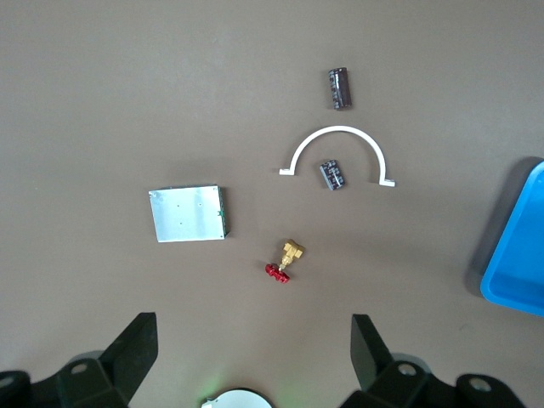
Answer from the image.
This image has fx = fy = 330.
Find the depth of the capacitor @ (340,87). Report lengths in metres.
About 0.529m.
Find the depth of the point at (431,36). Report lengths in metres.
About 0.520m.
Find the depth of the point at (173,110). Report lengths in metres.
About 0.591m.
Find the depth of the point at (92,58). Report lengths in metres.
About 0.585m.
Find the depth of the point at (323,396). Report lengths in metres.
About 0.700m.
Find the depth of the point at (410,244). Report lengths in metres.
About 0.603m.
